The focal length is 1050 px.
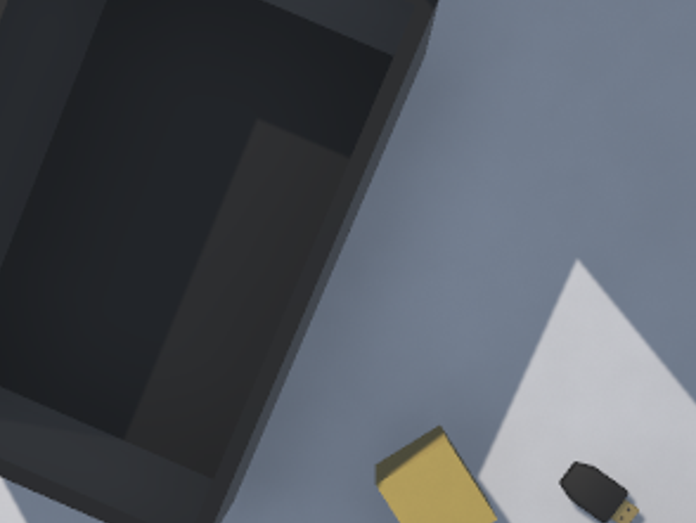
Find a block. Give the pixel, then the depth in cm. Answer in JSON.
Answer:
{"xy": [434, 493], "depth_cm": 32.9}

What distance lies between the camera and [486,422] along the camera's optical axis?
363mm

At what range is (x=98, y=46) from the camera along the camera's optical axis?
364 mm

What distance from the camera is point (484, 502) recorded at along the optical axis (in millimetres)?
328

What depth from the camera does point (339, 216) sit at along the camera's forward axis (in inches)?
11.26

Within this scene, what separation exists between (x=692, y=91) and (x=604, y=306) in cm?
7.7

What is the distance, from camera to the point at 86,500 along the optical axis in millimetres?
287

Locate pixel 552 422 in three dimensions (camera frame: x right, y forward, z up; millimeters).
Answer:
(71, 363, -56)

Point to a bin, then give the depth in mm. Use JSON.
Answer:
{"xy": [136, 197], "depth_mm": 363}

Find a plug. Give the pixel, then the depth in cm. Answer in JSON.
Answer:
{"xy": [597, 493], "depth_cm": 35.5}

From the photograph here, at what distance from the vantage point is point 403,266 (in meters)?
0.364

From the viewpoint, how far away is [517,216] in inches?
14.32

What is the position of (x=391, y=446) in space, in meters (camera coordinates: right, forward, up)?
(0.015, 0.364, -0.064)

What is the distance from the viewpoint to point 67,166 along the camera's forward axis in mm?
364
